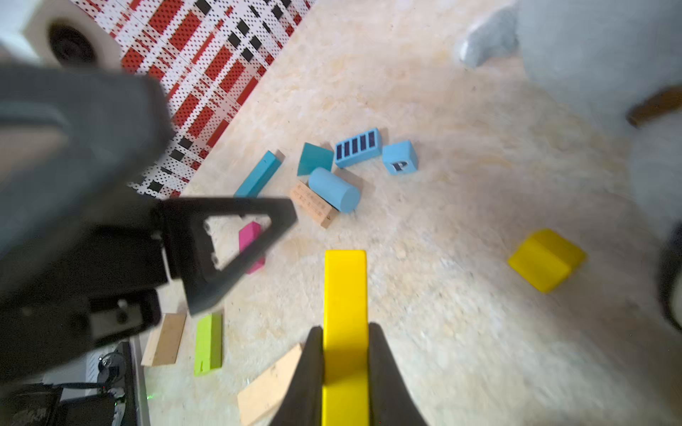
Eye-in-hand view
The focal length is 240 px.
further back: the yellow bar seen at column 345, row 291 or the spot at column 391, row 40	the spot at column 391, row 40
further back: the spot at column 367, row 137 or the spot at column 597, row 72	the spot at column 367, row 137
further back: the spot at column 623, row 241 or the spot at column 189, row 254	the spot at column 623, row 241
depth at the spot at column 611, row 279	152 mm
